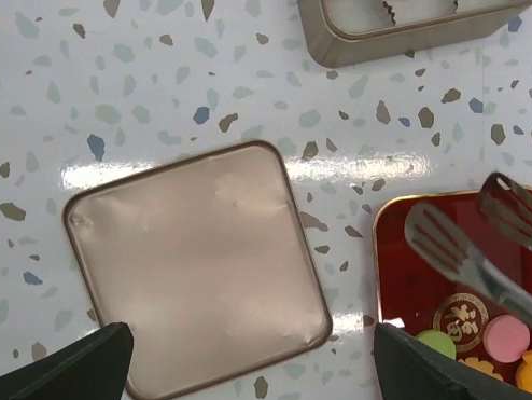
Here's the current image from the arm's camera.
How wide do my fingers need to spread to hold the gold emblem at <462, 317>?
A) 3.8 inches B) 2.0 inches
B)
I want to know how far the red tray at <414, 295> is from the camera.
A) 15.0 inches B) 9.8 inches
A)
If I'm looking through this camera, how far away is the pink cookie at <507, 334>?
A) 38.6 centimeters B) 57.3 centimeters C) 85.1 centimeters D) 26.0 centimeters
A)
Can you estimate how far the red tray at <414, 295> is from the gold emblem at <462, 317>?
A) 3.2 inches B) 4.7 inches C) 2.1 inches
C)
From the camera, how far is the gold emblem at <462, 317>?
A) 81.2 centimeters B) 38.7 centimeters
B)
